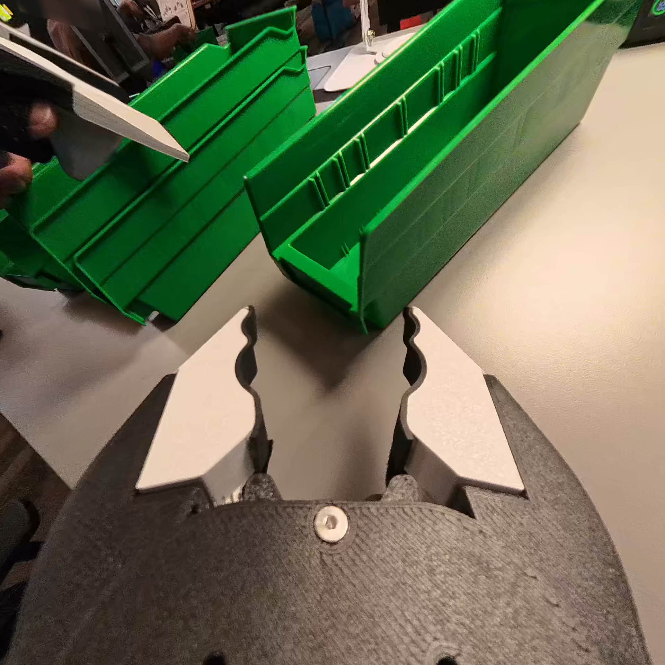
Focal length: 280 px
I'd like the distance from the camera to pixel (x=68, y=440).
Depth: 25.3 centimetres.
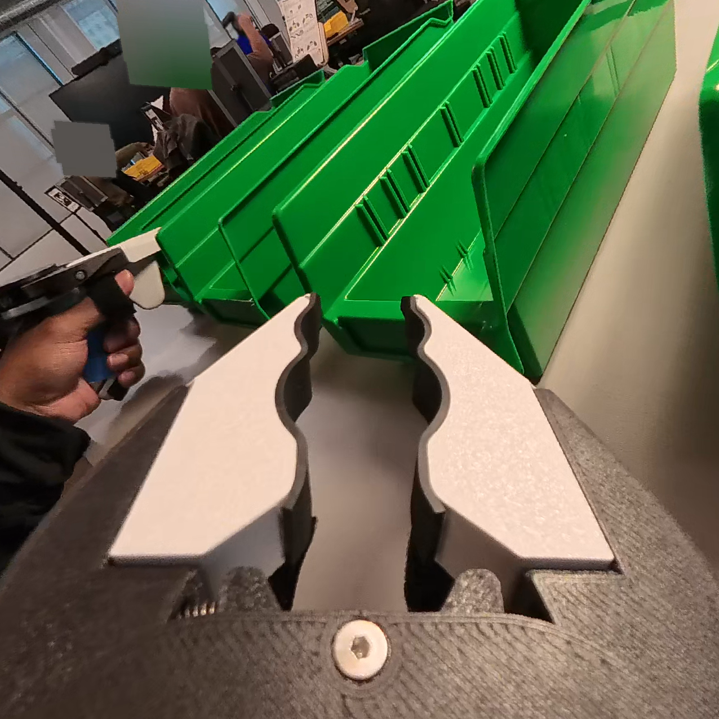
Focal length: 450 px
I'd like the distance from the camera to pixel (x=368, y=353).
Depth: 22.2 centimetres.
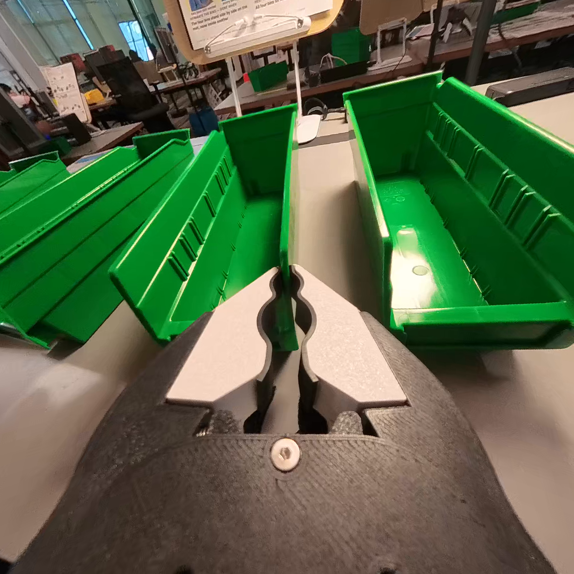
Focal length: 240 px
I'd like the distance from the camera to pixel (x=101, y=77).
Depth: 317.0 centimetres.
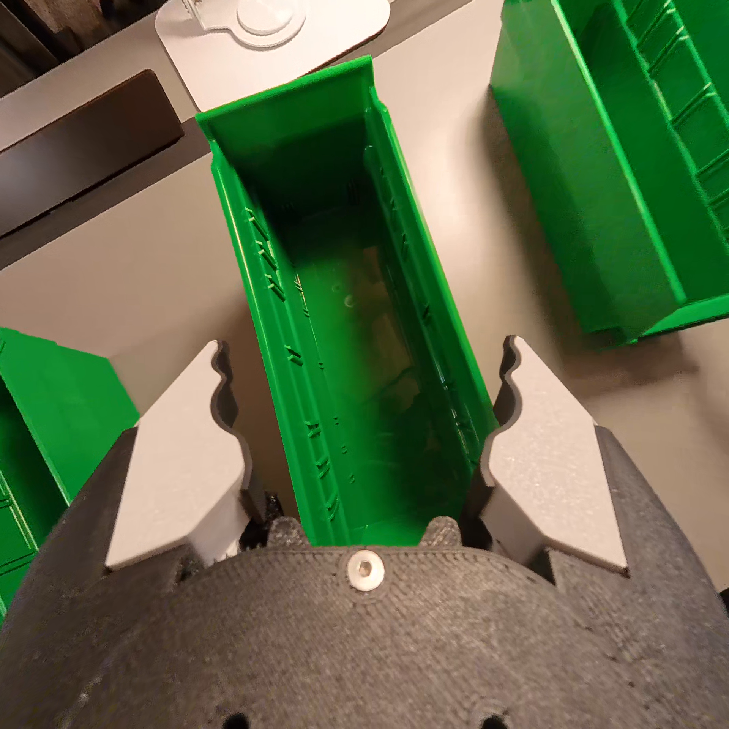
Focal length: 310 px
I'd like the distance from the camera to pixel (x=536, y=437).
Depth: 7.9 centimetres.
